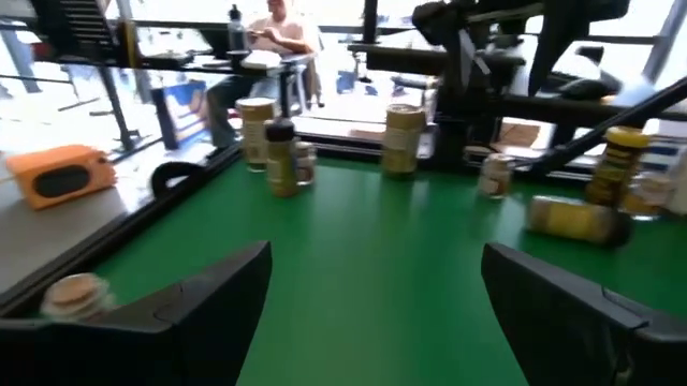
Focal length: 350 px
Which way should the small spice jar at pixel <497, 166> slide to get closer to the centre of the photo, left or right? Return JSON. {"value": "left"}
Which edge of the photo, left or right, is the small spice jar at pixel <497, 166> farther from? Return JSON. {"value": "left"}
